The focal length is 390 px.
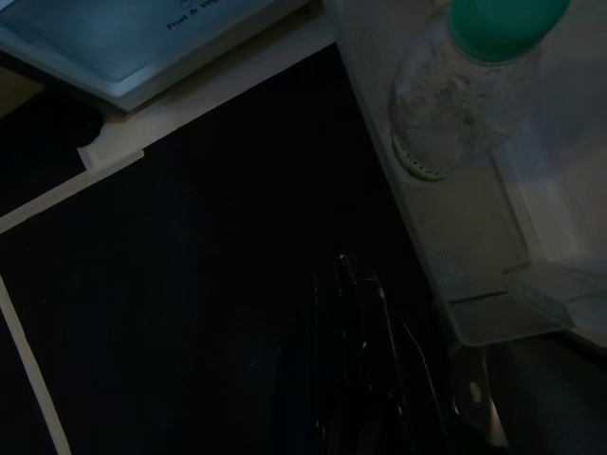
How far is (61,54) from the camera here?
53.1cm

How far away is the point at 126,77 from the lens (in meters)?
0.61

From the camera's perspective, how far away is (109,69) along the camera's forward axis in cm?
59.0

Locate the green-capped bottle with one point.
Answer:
[466,91]

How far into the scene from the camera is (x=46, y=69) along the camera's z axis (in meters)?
0.52

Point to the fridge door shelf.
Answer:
(475, 284)

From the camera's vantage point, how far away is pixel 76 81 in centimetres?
56.2

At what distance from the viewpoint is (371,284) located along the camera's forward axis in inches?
3.22

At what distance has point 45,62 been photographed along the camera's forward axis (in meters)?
0.51

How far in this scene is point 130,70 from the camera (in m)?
0.60
